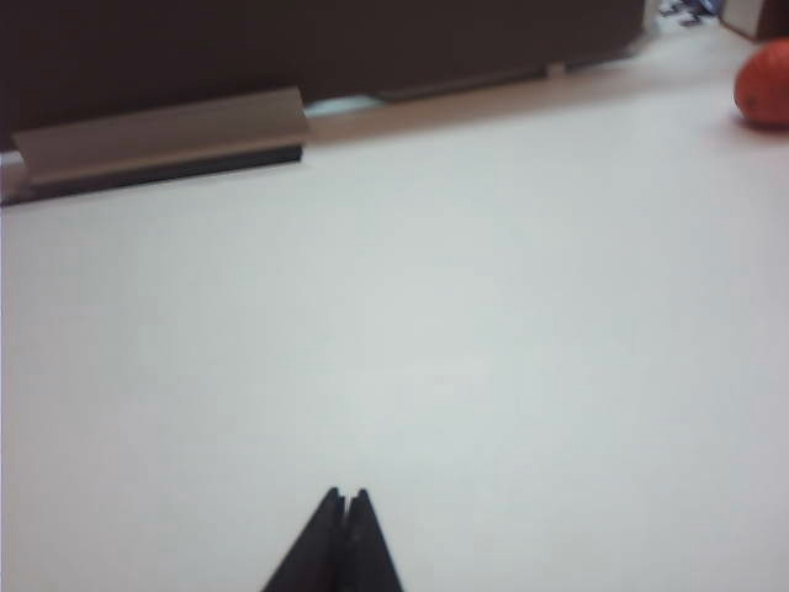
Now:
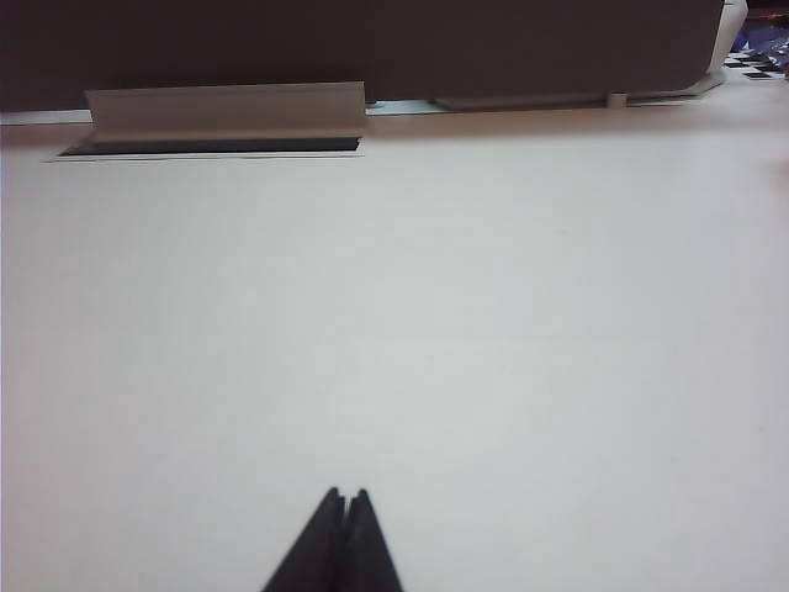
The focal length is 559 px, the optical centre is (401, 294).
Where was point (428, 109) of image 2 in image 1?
[366, 103]
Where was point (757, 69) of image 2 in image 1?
[690, 15]
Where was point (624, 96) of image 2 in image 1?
[562, 65]
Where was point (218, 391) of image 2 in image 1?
[193, 457]
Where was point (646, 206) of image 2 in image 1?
[594, 189]
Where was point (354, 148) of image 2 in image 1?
[298, 158]
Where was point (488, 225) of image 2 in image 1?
[442, 230]
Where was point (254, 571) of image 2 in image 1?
out of view
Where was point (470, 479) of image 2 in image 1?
[450, 518]
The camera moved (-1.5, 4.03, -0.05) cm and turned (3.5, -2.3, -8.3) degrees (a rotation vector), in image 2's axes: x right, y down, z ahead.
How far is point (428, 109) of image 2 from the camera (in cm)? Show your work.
In image 1: (366, 103)
Lens distortion: small
Corrected for the turn = (366, 103) rotated by (-3.5, 2.3, 8.3) degrees = (414, 139)
Disparity in y = 139 − 109 = 30 px
Pixels from centre = 139 − 294 = -155 px
Depth = (focal length × move down − pixels from centre × move ahead) / disparity = (559 × 4.03 − (-155) × (-0.05)) / 30 = (2252.77 − 7.75) / 30 = 2245.02 / 30 = 74.8 cm
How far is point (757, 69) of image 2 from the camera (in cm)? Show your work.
In image 1: (690, 15)
Lens distortion: small
Corrected for the turn = (690, 15) rotated by (-3.5, 2.3, 8.3) degrees = (746, 96)
Disparity in y = 96 − 69 = 27 px
Pixels from centre = 96 − 294 = -198 px
Depth = (focal length × move down − pixels from centre × move ahead) / disparity = (559 × 4.03 − (-198) × (-0.05)) / 27 = (2252.77 − 9.9) / 27 = 2242.87 / 27 = 83.1 cm
